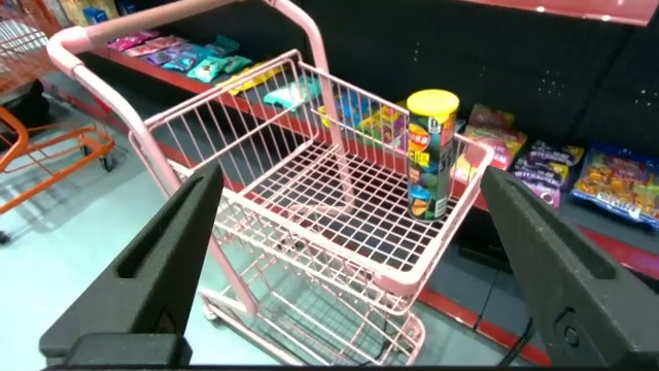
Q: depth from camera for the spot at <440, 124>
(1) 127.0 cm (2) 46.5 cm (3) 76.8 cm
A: 2
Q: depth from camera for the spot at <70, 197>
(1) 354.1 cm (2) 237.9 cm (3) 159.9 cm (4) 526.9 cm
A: 3
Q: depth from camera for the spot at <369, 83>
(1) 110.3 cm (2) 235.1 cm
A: 1
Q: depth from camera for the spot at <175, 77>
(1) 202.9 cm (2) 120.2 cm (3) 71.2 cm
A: 2
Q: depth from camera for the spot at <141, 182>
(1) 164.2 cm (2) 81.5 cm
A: 1
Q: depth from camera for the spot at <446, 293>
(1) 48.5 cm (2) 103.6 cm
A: 2
